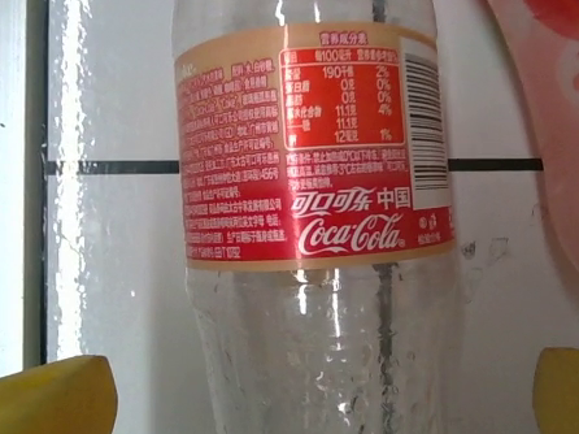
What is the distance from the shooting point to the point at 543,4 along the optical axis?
120 mm

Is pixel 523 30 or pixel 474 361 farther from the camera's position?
pixel 474 361

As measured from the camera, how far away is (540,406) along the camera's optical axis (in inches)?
3.59

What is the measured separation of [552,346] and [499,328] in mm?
19

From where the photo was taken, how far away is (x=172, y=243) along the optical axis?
0.152 metres

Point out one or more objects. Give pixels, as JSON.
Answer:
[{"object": "plastic bottles", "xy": [318, 367]}]

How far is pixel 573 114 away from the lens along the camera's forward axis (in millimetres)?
127

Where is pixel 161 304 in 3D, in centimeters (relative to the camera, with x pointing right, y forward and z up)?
(-3.7, 15.1, -2.5)

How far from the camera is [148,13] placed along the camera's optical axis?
0.150 metres

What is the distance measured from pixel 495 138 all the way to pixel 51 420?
0.457ft

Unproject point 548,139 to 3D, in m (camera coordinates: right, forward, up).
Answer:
(0.071, 0.136, 0.021)

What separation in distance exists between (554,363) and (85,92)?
5.36 inches

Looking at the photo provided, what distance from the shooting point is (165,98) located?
151mm

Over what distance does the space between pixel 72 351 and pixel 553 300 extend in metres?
0.146

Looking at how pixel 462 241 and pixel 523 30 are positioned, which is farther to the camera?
pixel 462 241

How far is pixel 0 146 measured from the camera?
5.67 inches

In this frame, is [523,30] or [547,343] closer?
[523,30]

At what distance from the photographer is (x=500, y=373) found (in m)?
0.159
